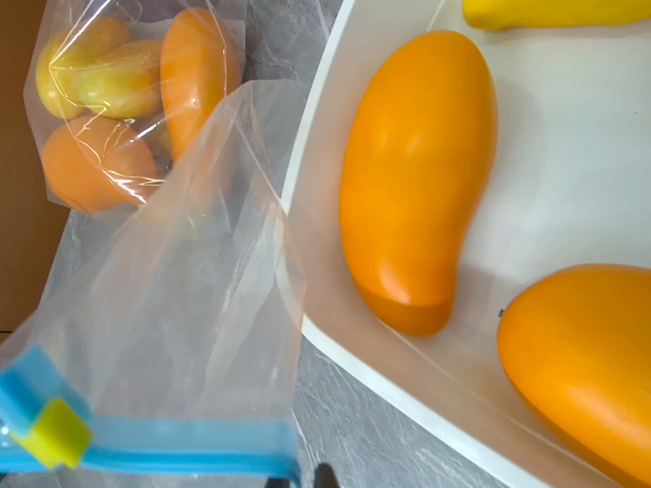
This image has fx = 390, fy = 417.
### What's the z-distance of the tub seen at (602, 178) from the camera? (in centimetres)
21.5 centimetres

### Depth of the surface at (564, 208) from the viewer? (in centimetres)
22.1 centimetres

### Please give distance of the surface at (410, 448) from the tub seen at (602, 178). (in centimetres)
17.8 centimetres

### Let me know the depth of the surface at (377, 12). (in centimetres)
24.0 centimetres

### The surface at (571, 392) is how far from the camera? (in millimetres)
158 millimetres

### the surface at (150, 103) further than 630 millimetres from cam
no

